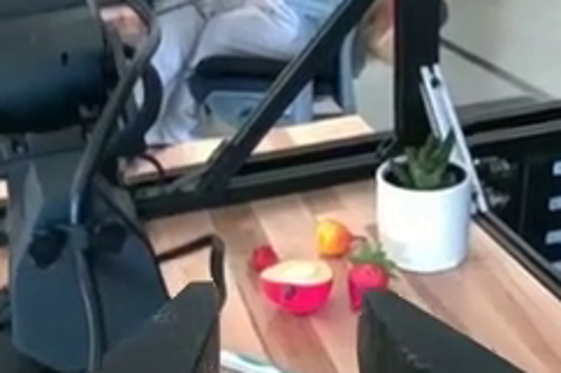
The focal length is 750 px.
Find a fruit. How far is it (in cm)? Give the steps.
Location: (293, 279)
Edges: (263, 287), (330, 287)
Apparent span = 330 - 263 = 67 px
Actual span ~ 5.2 cm
Depth = focal length * actual span / apparent span = 750 * 5.2 / 67 = 58.2 cm
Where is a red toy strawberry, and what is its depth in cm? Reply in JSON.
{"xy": [369, 267], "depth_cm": 58.3}
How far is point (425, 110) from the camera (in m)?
0.747
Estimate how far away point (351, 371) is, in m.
0.517
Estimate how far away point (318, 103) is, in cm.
224.8
